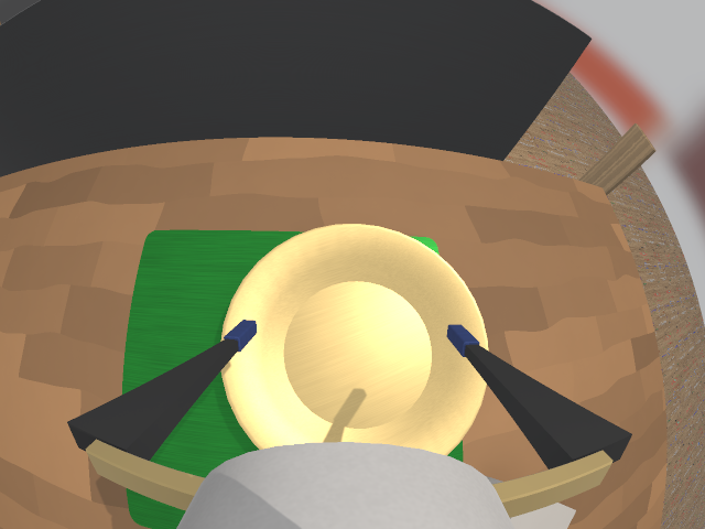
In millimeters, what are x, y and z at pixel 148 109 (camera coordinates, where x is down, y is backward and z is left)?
(-338, -482, 446)

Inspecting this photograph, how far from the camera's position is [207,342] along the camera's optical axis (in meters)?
0.213

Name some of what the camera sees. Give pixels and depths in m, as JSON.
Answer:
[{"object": "plate", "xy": [354, 343], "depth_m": 0.230}]

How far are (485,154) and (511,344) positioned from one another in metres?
0.640

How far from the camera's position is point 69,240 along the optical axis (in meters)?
0.218

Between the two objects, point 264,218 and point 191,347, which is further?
point 264,218

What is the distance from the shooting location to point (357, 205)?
29.0 centimetres

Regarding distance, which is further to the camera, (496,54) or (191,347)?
(496,54)

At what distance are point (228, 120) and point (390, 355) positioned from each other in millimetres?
596

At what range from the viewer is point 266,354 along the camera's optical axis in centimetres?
21.0

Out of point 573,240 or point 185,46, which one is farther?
point 185,46

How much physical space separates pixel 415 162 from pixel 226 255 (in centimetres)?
23.3

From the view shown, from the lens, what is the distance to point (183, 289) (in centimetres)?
22.6

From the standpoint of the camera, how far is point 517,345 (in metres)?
0.257

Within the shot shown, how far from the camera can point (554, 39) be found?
382 mm

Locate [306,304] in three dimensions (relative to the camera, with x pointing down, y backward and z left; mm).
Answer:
(32, -236, 37)

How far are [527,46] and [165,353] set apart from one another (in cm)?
74.7

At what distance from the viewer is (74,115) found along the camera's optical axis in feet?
1.361
